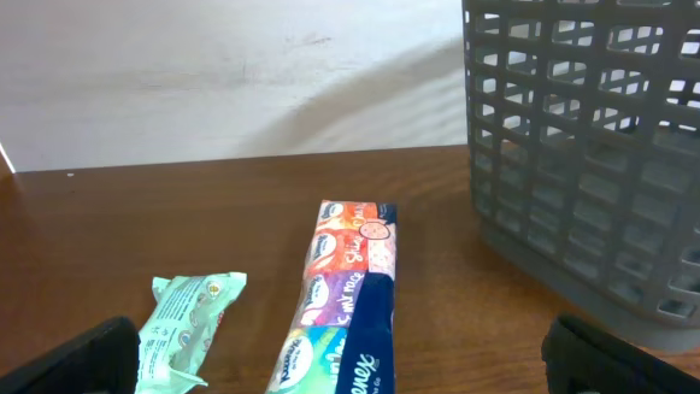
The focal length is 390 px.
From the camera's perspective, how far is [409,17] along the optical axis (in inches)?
20.92

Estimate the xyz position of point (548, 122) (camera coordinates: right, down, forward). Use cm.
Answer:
(13.8, -5.2, 26.9)

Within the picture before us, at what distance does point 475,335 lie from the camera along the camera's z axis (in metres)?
0.30

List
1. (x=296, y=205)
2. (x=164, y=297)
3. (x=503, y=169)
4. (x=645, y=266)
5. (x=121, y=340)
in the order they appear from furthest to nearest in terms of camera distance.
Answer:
(x=296, y=205), (x=503, y=169), (x=164, y=297), (x=645, y=266), (x=121, y=340)

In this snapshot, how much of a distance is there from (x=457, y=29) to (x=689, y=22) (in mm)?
397

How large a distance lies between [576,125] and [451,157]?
34.1cm

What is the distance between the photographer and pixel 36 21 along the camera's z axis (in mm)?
530

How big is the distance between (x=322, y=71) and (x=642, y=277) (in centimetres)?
45.6

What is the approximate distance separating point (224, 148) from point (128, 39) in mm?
197

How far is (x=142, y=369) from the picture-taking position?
0.09m

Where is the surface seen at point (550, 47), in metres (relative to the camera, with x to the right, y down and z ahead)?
(0.126, -0.094, 0.244)

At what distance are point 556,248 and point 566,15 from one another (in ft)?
0.60

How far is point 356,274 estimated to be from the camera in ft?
0.95

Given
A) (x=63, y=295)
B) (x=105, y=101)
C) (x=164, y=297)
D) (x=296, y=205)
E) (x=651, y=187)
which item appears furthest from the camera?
(x=105, y=101)

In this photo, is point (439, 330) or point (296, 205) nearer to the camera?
point (439, 330)

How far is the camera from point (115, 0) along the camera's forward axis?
0.52 m

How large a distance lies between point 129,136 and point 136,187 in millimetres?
95

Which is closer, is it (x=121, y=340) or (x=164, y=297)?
(x=121, y=340)

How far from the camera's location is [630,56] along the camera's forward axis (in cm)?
20.1

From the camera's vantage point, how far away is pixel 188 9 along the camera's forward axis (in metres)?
0.52

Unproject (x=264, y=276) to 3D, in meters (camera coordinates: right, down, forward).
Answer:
(-0.084, 0.078, 0.384)

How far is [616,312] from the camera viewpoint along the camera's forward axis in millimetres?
286
